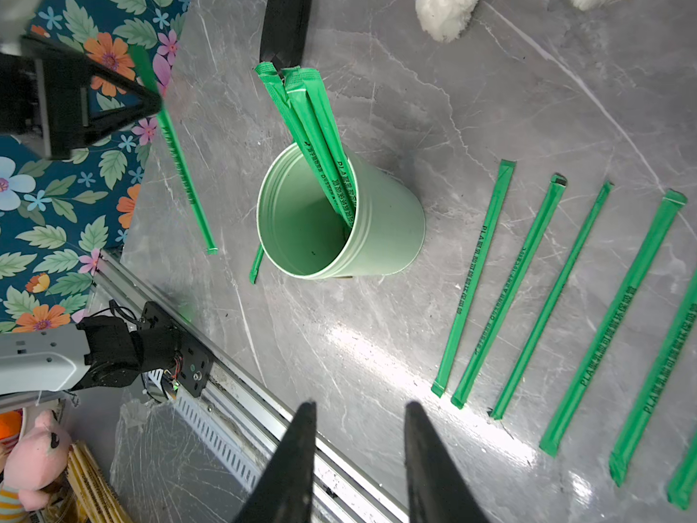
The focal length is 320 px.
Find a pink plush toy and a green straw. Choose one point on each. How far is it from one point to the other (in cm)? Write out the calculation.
Pink plush toy: at (37, 461), depth: about 63.5 cm
Green straw: at (673, 200), depth: about 26.7 cm
Difference in the image plane: about 98.0 cm
Depth difference = 63.5 - 26.7 = 36.8 cm
Distance = sqrt(difference in the image plane^2 + depth difference^2) = sqrt(98.0^2 + 36.8^2) = 104.7 cm
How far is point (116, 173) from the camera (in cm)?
69.8
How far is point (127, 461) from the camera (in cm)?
60.3
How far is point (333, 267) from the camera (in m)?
0.24
